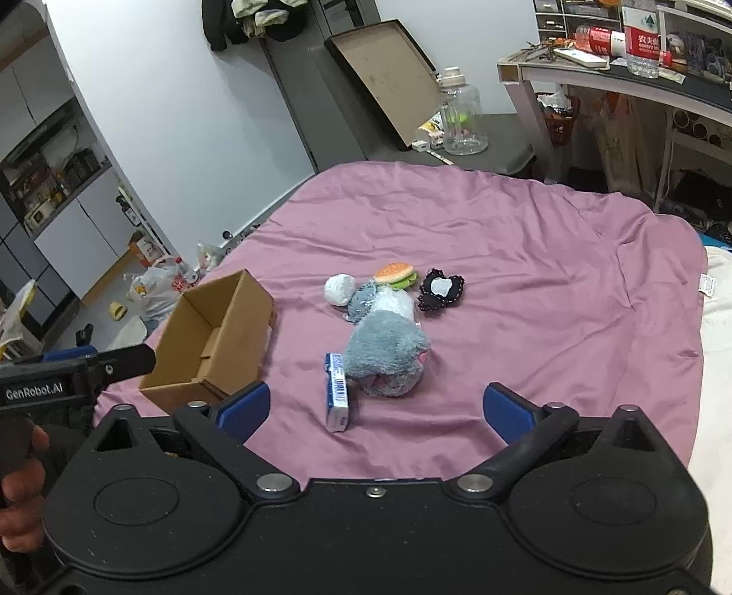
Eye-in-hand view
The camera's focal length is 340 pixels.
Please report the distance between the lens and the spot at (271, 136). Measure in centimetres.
About 156.8 cm.
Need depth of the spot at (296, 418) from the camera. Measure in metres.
About 0.375 m.
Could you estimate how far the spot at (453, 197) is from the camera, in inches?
About 23.0 in.
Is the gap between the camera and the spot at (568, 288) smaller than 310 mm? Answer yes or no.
No.
